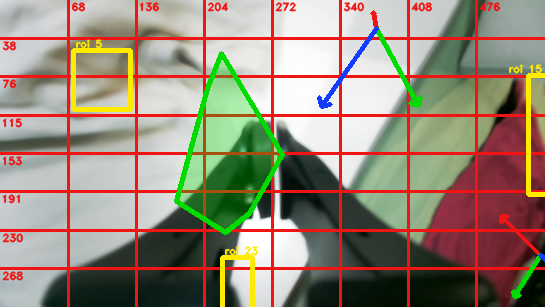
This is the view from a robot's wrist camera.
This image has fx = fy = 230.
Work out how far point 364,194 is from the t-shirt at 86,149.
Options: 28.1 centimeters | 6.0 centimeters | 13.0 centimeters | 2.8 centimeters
28.1 centimeters

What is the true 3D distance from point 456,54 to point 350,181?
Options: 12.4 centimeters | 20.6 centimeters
20.6 centimeters

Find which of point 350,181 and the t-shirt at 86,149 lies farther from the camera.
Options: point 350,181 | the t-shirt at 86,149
point 350,181

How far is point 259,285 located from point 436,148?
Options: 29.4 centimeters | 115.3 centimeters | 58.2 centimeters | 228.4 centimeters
29.4 centimeters

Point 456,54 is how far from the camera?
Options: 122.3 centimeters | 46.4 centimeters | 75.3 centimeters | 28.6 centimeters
28.6 centimeters

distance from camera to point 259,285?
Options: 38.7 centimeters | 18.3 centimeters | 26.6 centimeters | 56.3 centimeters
26.6 centimeters

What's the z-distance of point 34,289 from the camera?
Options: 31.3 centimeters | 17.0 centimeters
17.0 centimeters

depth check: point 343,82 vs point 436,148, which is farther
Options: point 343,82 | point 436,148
point 436,148

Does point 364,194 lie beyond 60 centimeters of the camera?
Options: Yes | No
No

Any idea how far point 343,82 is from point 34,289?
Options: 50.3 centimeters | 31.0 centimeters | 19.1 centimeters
31.0 centimeters

